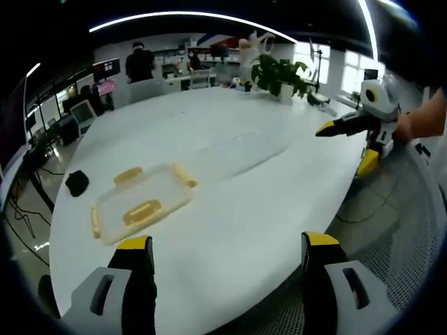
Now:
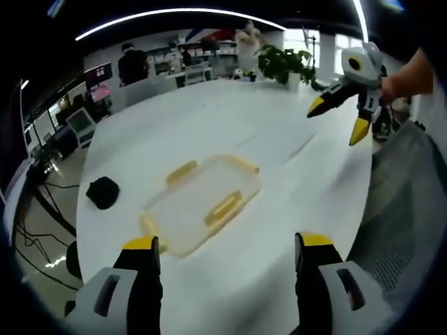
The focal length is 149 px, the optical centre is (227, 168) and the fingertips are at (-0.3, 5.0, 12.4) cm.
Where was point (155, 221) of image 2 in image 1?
[101, 213]
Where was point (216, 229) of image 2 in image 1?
[136, 229]
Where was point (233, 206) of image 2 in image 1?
[152, 213]
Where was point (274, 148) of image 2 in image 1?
[226, 162]
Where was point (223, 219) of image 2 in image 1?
[142, 222]
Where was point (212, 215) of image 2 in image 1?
[129, 215]
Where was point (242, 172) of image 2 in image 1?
[180, 183]
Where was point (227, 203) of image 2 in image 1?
[142, 208]
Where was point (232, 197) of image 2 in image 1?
[148, 204]
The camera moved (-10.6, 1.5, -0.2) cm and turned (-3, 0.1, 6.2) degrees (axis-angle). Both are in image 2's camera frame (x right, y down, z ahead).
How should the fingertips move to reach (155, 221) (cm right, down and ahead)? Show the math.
Match in image 1: (101, 213)
Lens distortion: too large to triangulate
Depth by eye ≈ 19.0 cm
Right of the camera ≈ -10.5 cm
Down from the camera ≈ 7.9 cm
Offset = (right, down, depth) - fingertips = (-10.5, 7.9, 19.0) - (-0.3, 5.0, 12.4) = (-10.2, 2.9, 6.6) cm
Is that point where the fingertips would close? no
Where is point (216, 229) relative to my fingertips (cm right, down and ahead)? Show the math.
Match in image 1: (136, 229)
Lens distortion: too large to triangulate
Depth by eye ≈ 17.4 cm
Right of the camera ≈ -1.4 cm
Down from the camera ≈ 7.6 cm
Offset = (right, down, depth) - fingertips = (-1.4, 7.6, 17.4) - (-0.3, 5.0, 12.4) = (-1.1, 2.6, 5.0) cm
Is that point where the fingertips would close? no
